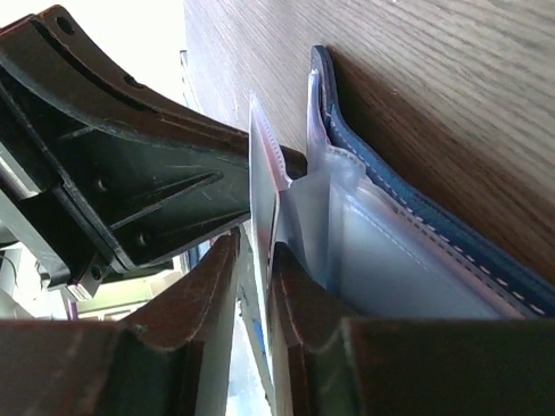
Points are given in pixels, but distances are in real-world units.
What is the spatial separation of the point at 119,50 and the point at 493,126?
0.662 m

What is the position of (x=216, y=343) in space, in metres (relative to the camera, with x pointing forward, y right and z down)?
(0.085, -0.012, 0.026)

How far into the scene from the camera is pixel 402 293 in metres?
0.108

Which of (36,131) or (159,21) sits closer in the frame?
(36,131)

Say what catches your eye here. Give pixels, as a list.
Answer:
- thin clear sheet (263, 182)

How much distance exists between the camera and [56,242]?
0.162 meters

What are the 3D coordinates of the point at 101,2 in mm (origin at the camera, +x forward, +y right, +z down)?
(598, -245, -287)

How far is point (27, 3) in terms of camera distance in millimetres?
572

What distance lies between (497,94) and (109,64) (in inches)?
5.56

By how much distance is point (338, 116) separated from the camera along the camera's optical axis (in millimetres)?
138

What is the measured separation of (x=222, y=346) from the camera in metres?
0.099

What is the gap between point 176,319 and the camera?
0.259 feet

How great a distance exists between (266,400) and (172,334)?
331 mm

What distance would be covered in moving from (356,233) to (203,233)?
0.079m

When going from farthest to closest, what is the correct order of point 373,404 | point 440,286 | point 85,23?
point 85,23 → point 440,286 → point 373,404

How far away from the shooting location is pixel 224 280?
0.346ft

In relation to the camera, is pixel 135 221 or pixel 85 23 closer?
pixel 135 221

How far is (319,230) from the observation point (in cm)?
13.3
